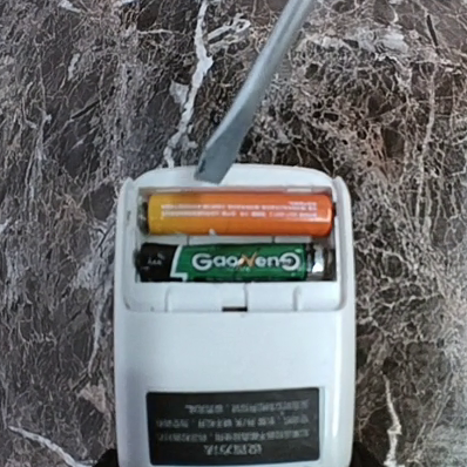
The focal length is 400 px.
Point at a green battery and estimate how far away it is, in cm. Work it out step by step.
Location: (161, 263)
Edge pixels: (136, 262), (333, 264)
Size in the image = sqrt((333 - 136)^2 + (264 - 262)^2) = 197 px
Physical size ≈ 4.4 cm
Depth = focal length * physical size / size in the image = 400 * 4.4 / 197 = 8.9 cm
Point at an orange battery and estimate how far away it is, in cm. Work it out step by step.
Location: (239, 214)
Edge pixels: (147, 212), (332, 214)
Size in the image = sqrt((332 - 147)^2 + (214 - 212)^2) = 185 px
Physical size ≈ 4.2 cm
Depth = focal length * physical size / size in the image = 400 * 4.2 / 185 = 9.1 cm
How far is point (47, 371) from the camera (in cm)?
17.0
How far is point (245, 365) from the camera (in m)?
0.082
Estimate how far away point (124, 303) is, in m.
0.086
